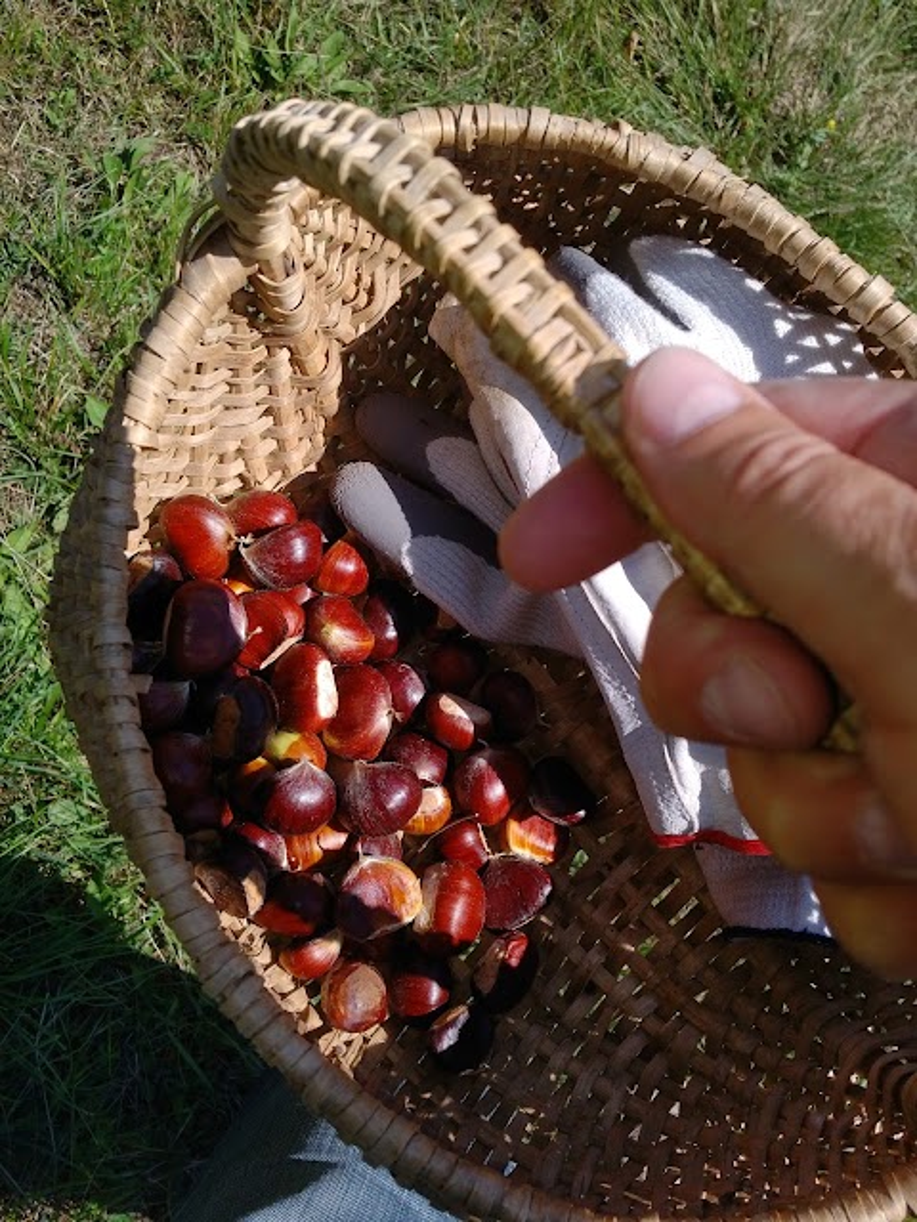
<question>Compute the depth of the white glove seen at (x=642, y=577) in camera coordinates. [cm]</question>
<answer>55.8 cm.</answer>
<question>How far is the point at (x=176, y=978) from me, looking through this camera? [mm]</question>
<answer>654 mm.</answer>
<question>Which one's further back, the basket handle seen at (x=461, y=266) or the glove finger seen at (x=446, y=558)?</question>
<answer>The glove finger.</answer>
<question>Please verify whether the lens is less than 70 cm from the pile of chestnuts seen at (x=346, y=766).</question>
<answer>Yes.</answer>
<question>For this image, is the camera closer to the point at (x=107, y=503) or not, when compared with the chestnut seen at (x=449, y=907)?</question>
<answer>Yes.</answer>
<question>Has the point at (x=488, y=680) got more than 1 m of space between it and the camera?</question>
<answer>No.</answer>
